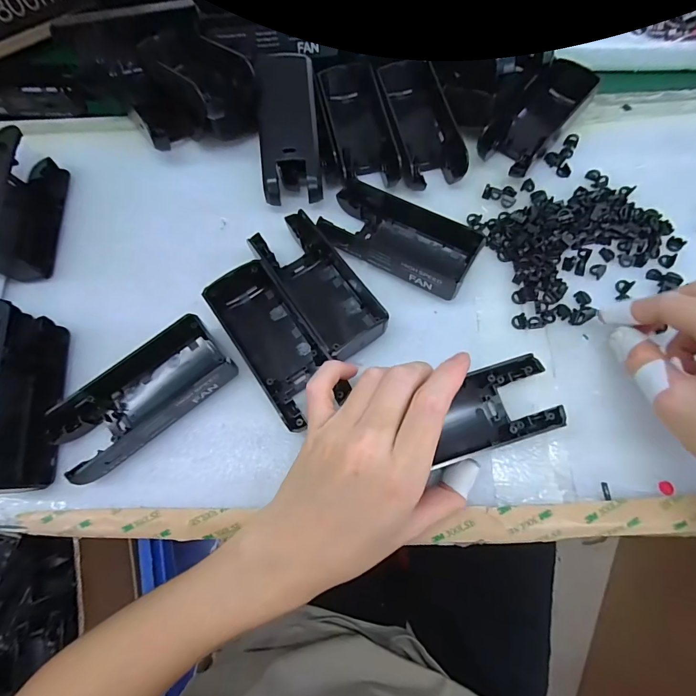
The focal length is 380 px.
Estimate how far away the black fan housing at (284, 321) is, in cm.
25.4
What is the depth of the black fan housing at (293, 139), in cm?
27.9
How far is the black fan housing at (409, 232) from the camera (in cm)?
26.3
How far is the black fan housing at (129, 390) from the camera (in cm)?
23.0
